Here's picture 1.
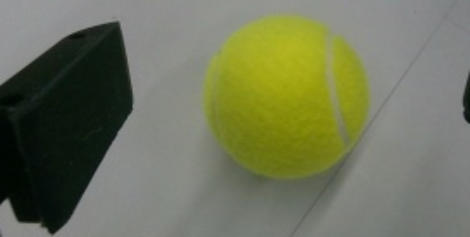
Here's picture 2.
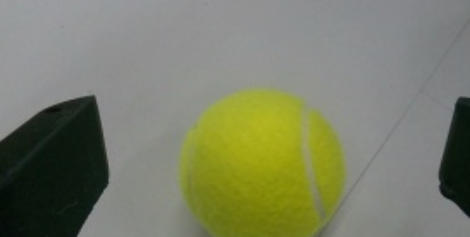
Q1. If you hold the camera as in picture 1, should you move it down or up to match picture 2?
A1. up

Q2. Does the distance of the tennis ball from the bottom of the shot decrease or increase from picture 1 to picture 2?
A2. decrease

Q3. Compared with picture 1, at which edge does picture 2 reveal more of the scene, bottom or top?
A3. top

